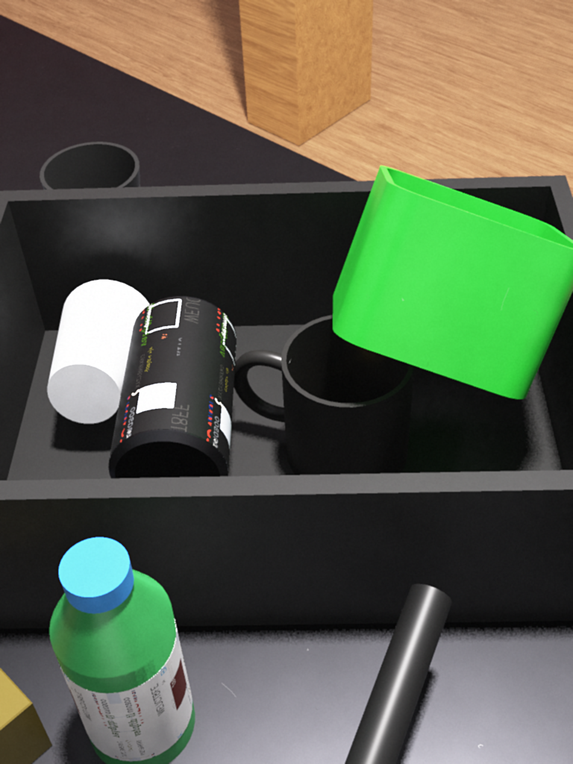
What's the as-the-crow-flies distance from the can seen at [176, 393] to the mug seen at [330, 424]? roughly 9.3 cm
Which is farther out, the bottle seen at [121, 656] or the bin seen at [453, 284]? the bin
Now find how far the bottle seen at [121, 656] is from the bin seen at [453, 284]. roughly 24.9 cm
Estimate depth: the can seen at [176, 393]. roughly 54.8 cm
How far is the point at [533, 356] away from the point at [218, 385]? roughly 17.6 cm
